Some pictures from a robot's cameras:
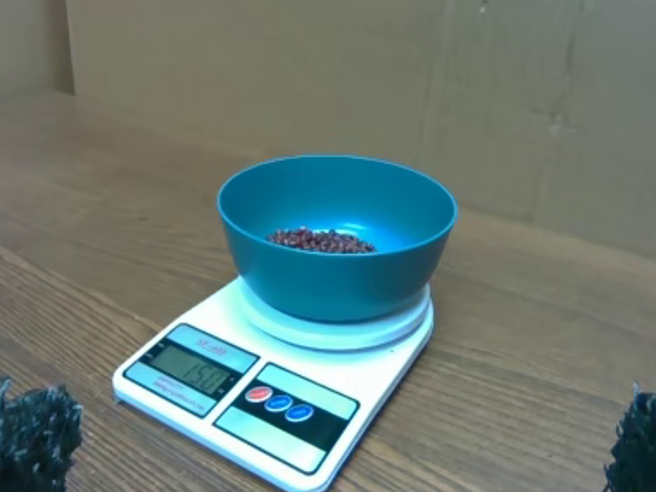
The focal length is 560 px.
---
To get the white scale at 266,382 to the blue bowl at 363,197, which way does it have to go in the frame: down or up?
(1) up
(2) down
1

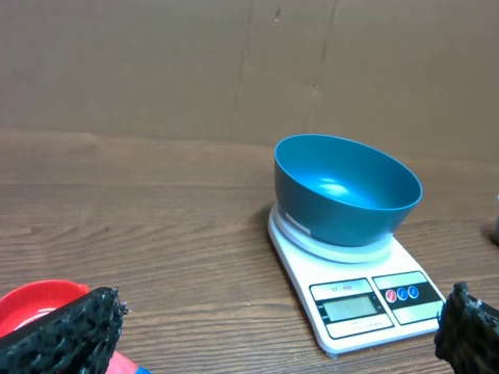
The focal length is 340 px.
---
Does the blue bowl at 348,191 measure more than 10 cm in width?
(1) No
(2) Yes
2

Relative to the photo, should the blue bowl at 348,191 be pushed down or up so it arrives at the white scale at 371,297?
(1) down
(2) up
1

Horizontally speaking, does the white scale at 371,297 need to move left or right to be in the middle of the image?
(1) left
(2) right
1

